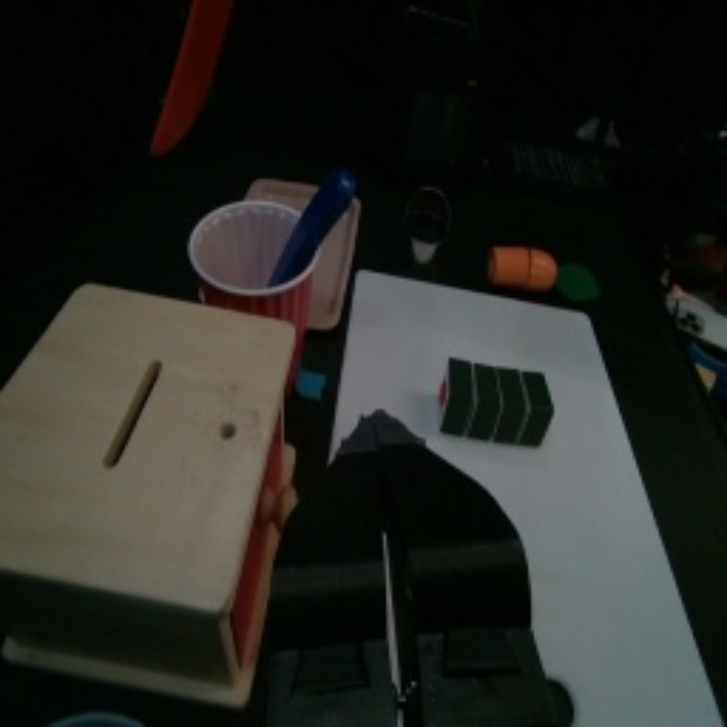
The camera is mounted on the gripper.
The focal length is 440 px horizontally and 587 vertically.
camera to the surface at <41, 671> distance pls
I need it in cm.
The camera is separated from the surface at <41, 671> by 26.1 centimetres.
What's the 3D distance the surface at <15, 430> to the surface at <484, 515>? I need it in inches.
The vector from the surface at <15, 430> to the surface at <484, 515> has a length of 9.8 inches.
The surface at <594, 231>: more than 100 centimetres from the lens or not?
no
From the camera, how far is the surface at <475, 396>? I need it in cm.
The camera sees the surface at <475, 396> at a depth of 36.3 centimetres.
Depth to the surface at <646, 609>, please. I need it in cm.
From the lens, the surface at <646, 609> is about 31.7 centimetres away.
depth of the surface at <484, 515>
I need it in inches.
The range from the camera to the surface at <484, 515> is 3.2 inches.
